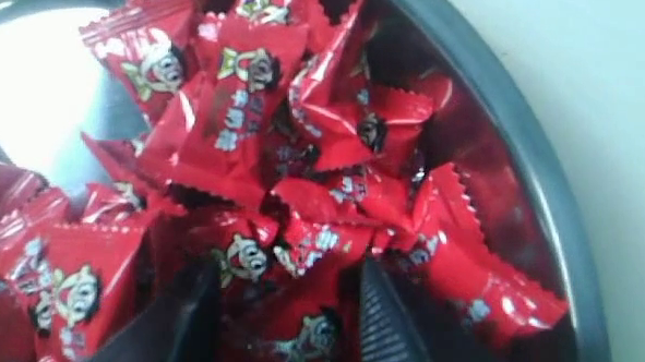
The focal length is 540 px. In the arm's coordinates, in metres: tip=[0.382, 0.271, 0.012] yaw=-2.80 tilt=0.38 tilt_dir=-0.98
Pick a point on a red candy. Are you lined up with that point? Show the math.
Red candy: at (141, 40)
Going straight down, the gripper lands at: (293, 290)
Offset right in the image: about -0.040 m
Offset up in the image: about 0.059 m
Image right, in the arm's axes = (cos(yaw), sin(yaw)) = (cos(-2.80), sin(-2.80)) = (-0.942, -0.335)
Image up, in the arm's axes = (-sin(yaw), cos(yaw)) = (0.335, -0.942)
Move = offset right * image right + offset up * image up = -0.040 * (-0.942, -0.335) + 0.059 * (0.335, -0.942) = (0.057, -0.042) m
Target = tip + move = (0.382, 0.271) + (0.057, -0.042) = (0.439, 0.229) m
Distance to move = sqrt(0.057^2 + (-0.042)^2) = 0.071 m
Lined up (within 0.02 m)? 0.071 >= 0.02, so no
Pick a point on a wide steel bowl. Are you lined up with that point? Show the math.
Wide steel bowl: at (23, 76)
Going straight down, the gripper lands at: (293, 290)
Offset right in the image: about -0.081 m
Offset up in the image: about 0.052 m
Image right, in the arm's axes = (cos(yaw), sin(yaw)) = (cos(-2.80), sin(-2.80)) = (-0.942, -0.335)
Image up, in the arm's axes = (-sin(yaw), cos(yaw)) = (0.335, -0.942)
Move = offset right * image right + offset up * image up = -0.081 * (-0.942, -0.335) + 0.052 * (0.335, -0.942) = (0.094, -0.022) m
Target = tip + move = (0.382, 0.271) + (0.094, -0.022) = (0.476, 0.249) m
Distance to move = sqrt(0.094^2 + (-0.022)^2) = 0.097 m
Lined up (within 0.02 m)? 0.097 >= 0.02, so no
